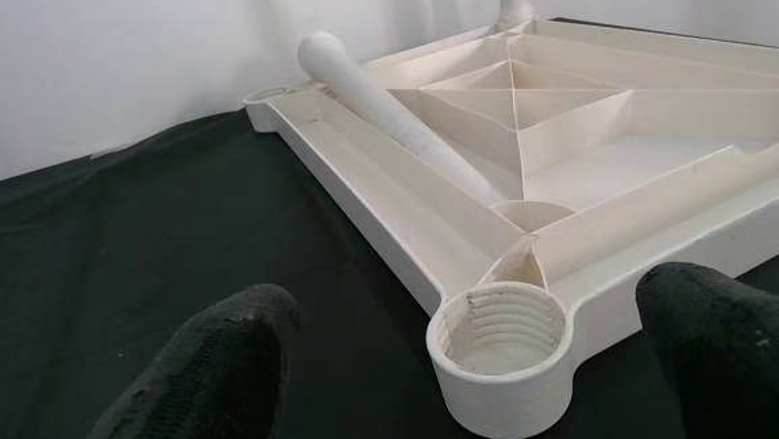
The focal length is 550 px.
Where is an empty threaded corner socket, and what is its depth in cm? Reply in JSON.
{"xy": [502, 353], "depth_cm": 21.1}
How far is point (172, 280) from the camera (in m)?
0.355
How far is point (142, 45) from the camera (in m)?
0.581
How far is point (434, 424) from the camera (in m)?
0.219
